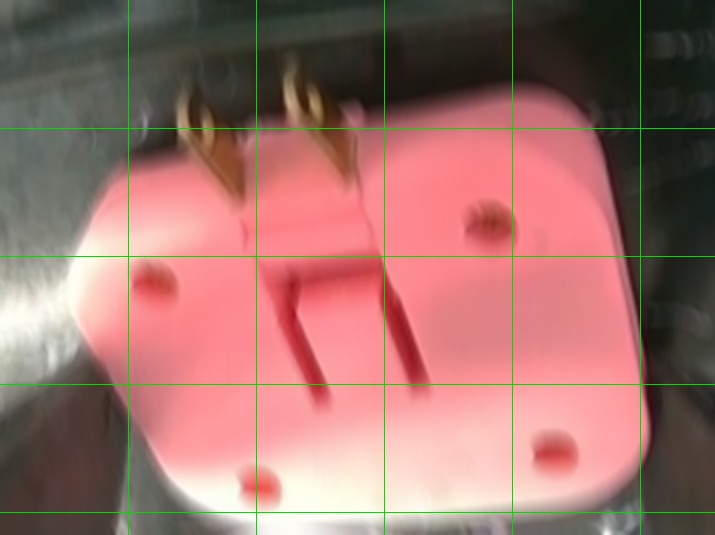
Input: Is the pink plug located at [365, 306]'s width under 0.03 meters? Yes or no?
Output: No.
